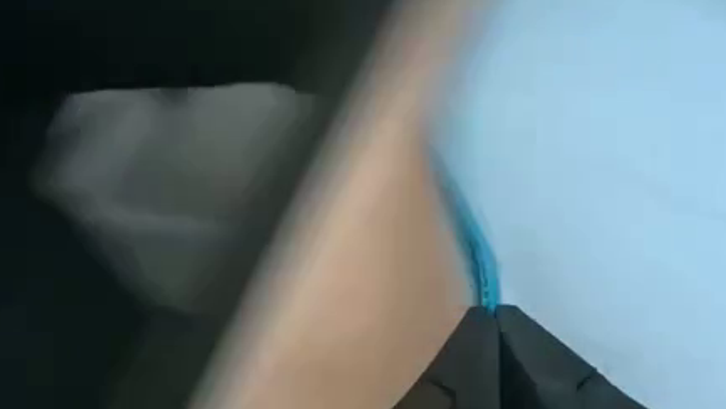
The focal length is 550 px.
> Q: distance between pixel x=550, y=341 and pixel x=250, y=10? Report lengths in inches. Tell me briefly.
I'd say 6.0 inches.
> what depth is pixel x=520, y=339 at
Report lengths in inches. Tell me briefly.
It's about 3.3 inches away.
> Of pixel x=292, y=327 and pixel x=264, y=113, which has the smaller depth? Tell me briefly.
Closer: pixel x=292, y=327
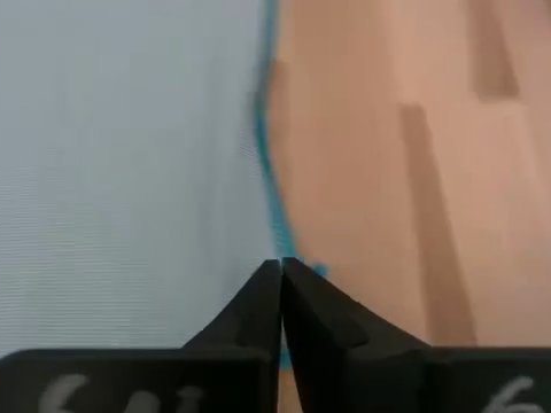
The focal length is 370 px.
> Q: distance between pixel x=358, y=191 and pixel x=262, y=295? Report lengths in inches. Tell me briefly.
I'd say 2.9 inches.
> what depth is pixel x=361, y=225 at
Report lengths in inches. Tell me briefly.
It's about 5.3 inches away.
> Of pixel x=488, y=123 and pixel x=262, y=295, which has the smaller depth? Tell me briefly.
Closer: pixel x=262, y=295
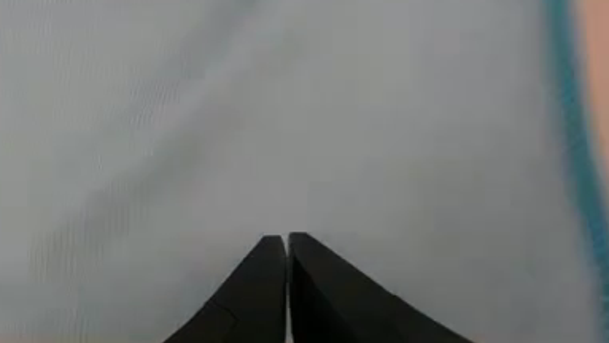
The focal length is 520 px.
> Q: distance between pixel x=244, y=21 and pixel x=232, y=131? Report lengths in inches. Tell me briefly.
I'd say 1.2 inches.
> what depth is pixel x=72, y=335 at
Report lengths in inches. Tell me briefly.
It's about 4.7 inches away.
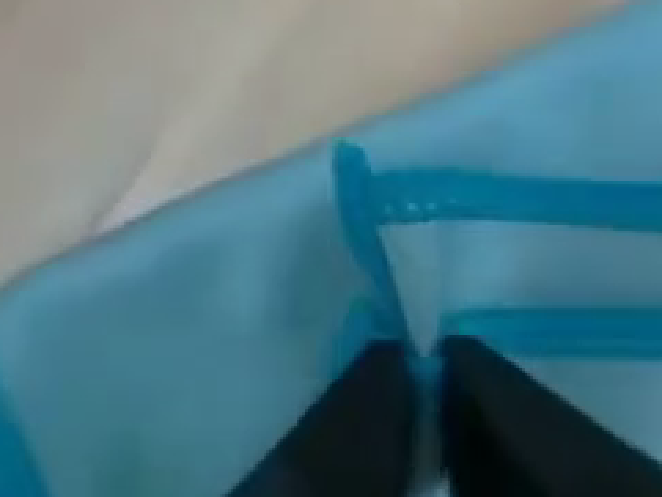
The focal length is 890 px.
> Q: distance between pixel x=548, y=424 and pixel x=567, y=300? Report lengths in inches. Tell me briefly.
I'd say 1.9 inches.
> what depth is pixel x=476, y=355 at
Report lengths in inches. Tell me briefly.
It's about 3.9 inches away.
